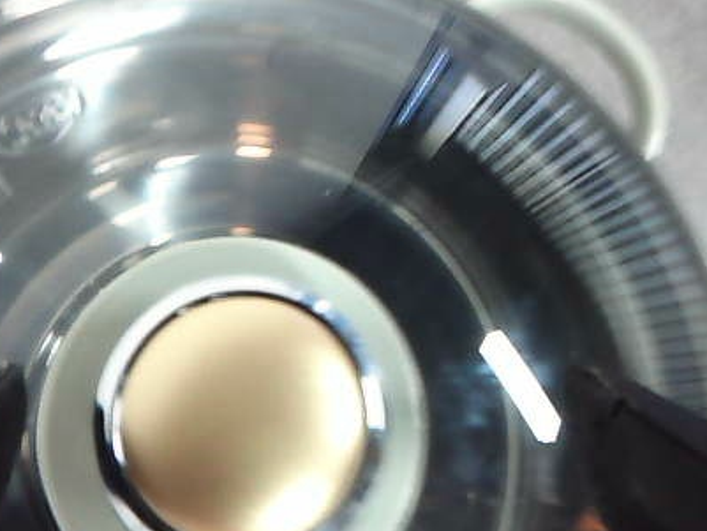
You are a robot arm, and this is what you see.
Input: Can you measure the knob @ (231, 427) to the surface at (27, 196)?
Output: ~4.7in
